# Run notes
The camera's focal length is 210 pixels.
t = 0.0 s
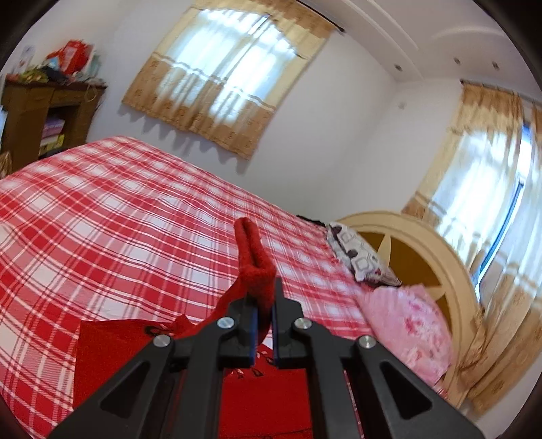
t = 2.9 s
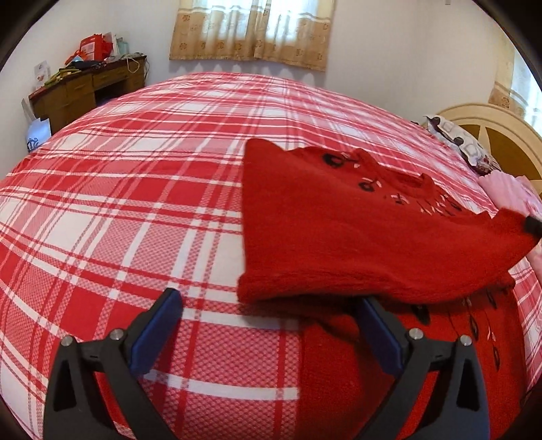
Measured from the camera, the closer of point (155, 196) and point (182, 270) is point (182, 270).
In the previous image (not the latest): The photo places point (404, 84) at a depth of 1665 mm.
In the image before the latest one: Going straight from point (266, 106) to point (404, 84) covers 1872 mm.
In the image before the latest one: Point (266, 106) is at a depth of 1822 mm.
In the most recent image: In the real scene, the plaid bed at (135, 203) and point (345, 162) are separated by 247 mm, point to point.
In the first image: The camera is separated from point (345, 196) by 2108 mm.
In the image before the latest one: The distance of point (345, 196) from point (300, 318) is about 2247 mm.
